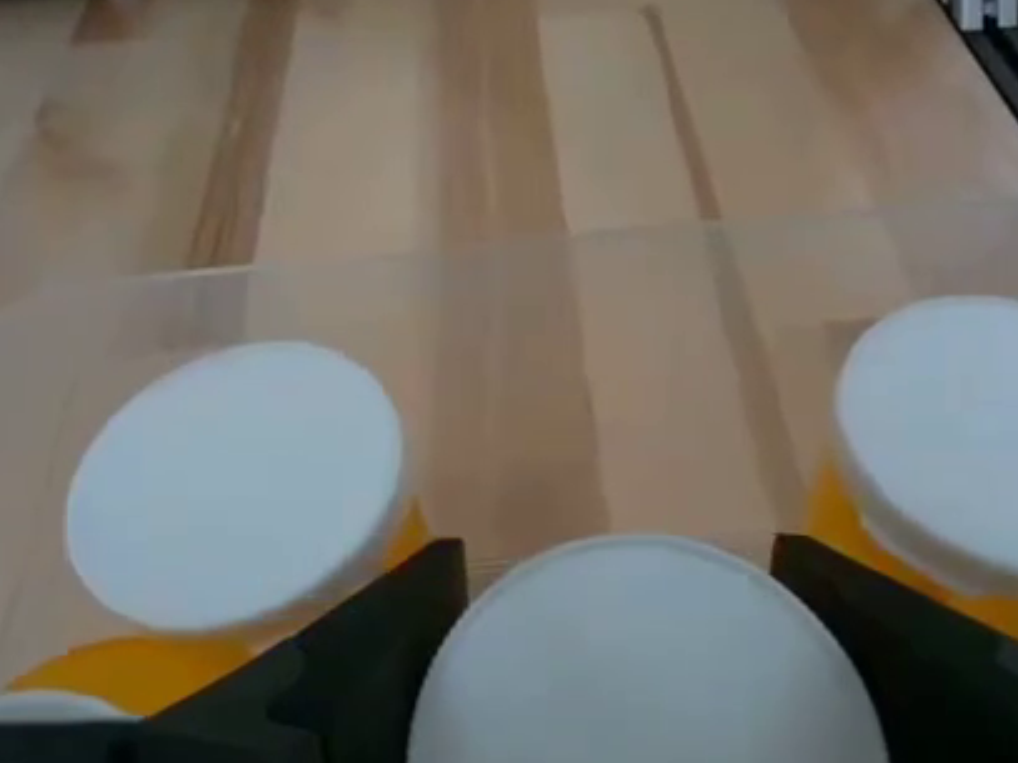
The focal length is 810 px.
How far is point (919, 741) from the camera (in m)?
0.07
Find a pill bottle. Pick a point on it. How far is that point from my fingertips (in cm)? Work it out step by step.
Where the fingertips would meet: at (629, 575), depth ≈ 11.0 cm
Pill bottle: at (651, 701), depth ≈ 6.8 cm
Forward = object depth − fingertip depth = 6.8 − 11.0 = -4.2 cm
Right of the fingertips ≈ -0.2 cm
Down from the fingertips ≈ 0.3 cm
Total distance = √(forward² + right² + down²) = √((-4.2)² + (-0.2)² + 0.3²) = 4.2 cm
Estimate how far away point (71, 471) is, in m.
0.20
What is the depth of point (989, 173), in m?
0.23
